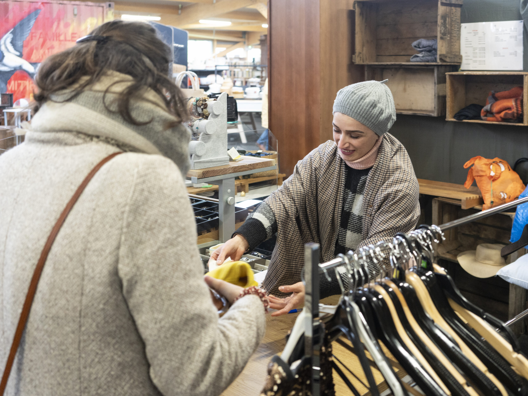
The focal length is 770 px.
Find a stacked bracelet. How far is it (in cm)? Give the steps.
Location: (256, 293)
Edges: (241, 291), (269, 300)
Apparent span = sqrt((269 - 241)**2 + (300 - 291)**2) = 29 px
Real span ~ 6.9 cm
Distance = focal length * real span / apparent span = 770 * 6.9 / 29 = 183.2 cm
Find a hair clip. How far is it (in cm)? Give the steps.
Location: (93, 39)
Edges: (75, 41), (108, 38)
Apparent span = sqrt((108 - 75)**2 + (41 - 38)**2) = 33 px
Real span ~ 7.2 cm
Distance = focal length * real span / apparent span = 770 * 7.2 / 33 = 168.0 cm
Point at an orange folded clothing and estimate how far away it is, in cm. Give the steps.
Location: (503, 105)
Edges: (480, 117), (522, 96)
Apparent span = sqrt((522 - 480)**2 + (117 - 96)**2) = 47 px
Real span ~ 24.7 cm
Distance = focal length * real span / apparent span = 770 * 24.7 / 47 = 404.7 cm
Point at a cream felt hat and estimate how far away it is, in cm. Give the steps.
Location: (482, 260)
Edges: (460, 264), (502, 257)
Apparent span = sqrt((502 - 460)**2 + (264 - 257)**2) = 43 px
Real span ~ 23.2 cm
Distance = focal length * real span / apparent span = 770 * 23.2 / 43 = 415.4 cm
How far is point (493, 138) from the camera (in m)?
4.424
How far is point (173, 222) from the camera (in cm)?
157.2
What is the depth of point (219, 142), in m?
3.743
